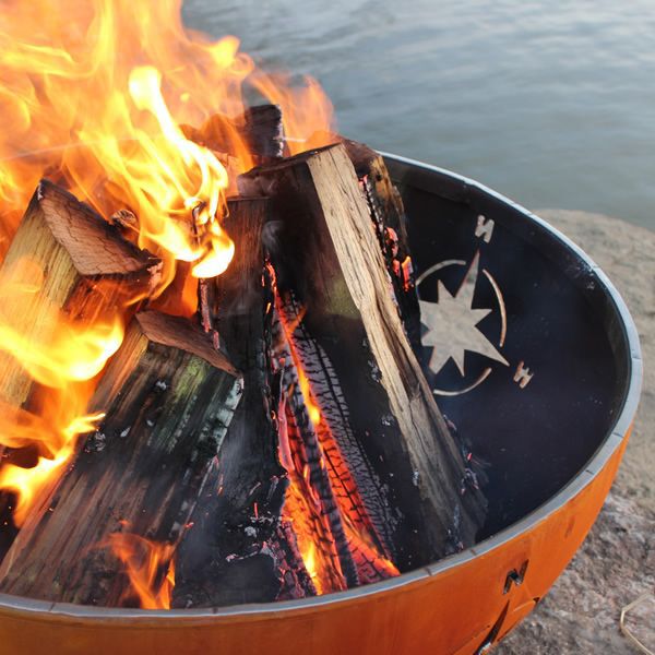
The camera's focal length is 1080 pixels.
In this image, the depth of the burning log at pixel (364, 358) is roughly 36 inches.
